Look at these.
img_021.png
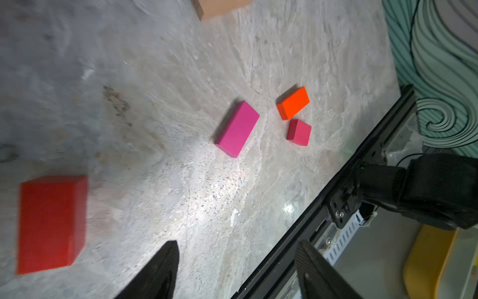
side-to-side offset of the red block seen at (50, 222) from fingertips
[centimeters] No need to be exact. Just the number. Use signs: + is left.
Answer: 13
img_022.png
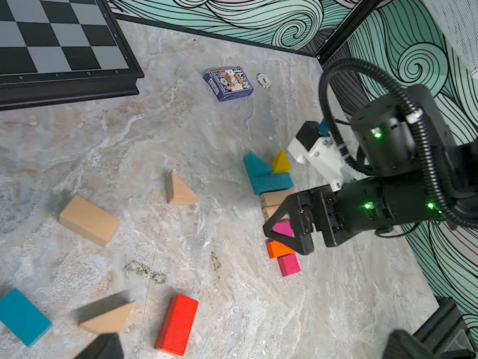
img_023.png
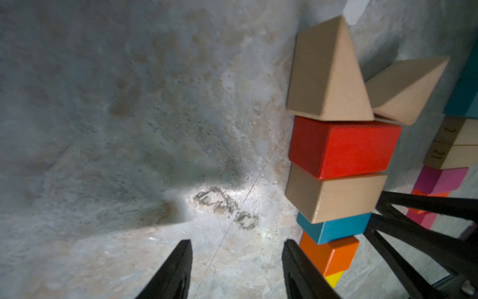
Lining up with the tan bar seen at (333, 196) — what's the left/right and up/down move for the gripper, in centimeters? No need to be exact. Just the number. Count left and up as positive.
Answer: [-6, 2]
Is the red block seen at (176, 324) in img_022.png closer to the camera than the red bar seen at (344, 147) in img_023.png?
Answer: no
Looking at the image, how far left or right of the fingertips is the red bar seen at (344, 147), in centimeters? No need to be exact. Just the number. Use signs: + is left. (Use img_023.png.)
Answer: -6
